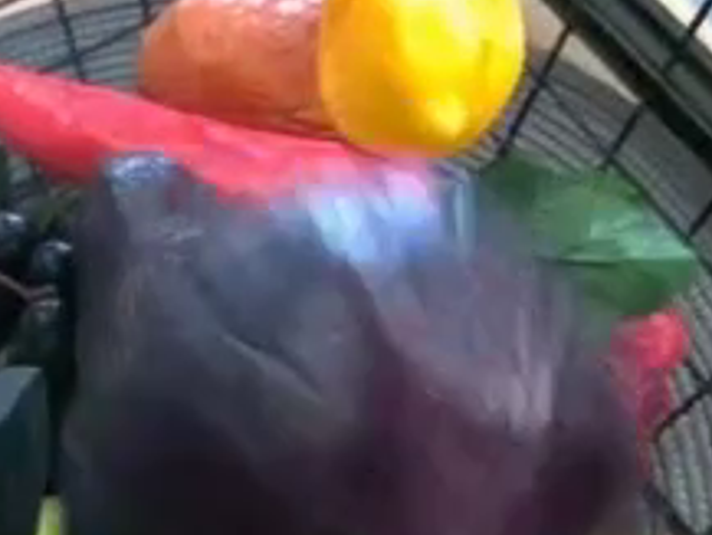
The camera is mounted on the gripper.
Q1. Estimate depth: the spot at pixel (14, 188).
A1. The distance from the camera to the spot at pixel (14, 188) is 29.2 cm.

Q2. Checking: how far is the spot at pixel (8, 474) from my camera right now?
A2. From the look of it, the spot at pixel (8, 474) is 9.1 cm from the camera.

Q3. What distance is the spot at pixel (569, 109) from the camera at?
A3. The depth of the spot at pixel (569, 109) is 36.9 cm.

Q4. Which is the closer of the two, the spot at pixel (513, 116) or the spot at pixel (405, 136)?
A4. Of the spot at pixel (513, 116) and the spot at pixel (405, 136), the one in front from the camera's view is the spot at pixel (405, 136).

